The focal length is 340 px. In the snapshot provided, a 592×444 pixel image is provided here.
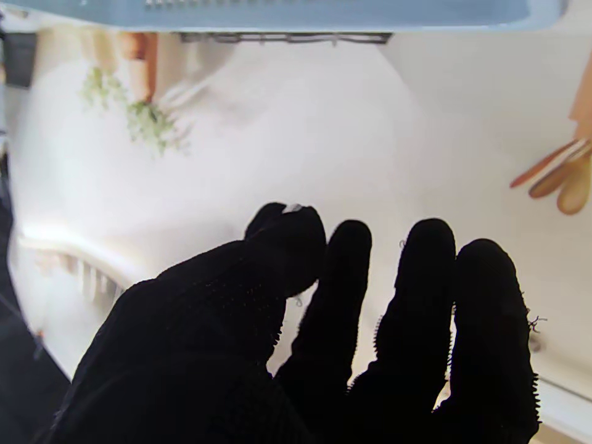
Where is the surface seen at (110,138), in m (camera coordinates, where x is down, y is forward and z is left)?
(-0.190, 0.767, 0.422)

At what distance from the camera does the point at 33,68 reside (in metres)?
0.84

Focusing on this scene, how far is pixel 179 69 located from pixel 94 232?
507 mm

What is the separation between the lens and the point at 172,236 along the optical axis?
71.5 centimetres

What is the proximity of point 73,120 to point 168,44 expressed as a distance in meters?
0.36

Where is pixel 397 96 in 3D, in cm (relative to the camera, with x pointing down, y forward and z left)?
(-14.9, 40.4, -12.0)

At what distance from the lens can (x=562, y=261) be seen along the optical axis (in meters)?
0.33

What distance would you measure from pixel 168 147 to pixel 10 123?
0.63m

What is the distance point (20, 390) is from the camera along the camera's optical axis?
2.32 meters

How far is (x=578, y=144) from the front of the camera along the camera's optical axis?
31.4 centimetres

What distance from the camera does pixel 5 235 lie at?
3758 millimetres

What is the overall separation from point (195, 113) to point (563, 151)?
547 millimetres

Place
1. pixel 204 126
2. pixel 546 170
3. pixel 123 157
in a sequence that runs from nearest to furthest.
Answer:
pixel 546 170, pixel 204 126, pixel 123 157

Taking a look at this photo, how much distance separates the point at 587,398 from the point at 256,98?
1.797ft

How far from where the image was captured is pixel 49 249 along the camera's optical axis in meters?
1.00

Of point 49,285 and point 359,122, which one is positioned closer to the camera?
point 359,122

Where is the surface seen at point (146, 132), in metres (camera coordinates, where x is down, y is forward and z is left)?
(-0.187, 0.711, 0.315)

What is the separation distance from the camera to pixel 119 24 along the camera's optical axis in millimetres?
382

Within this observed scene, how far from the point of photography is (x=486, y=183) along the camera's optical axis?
14.27 inches

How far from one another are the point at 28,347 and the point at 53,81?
9.116ft

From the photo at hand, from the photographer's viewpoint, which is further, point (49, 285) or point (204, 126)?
point (49, 285)

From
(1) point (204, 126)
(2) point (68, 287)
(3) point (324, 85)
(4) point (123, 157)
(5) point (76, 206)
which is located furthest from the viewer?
(2) point (68, 287)
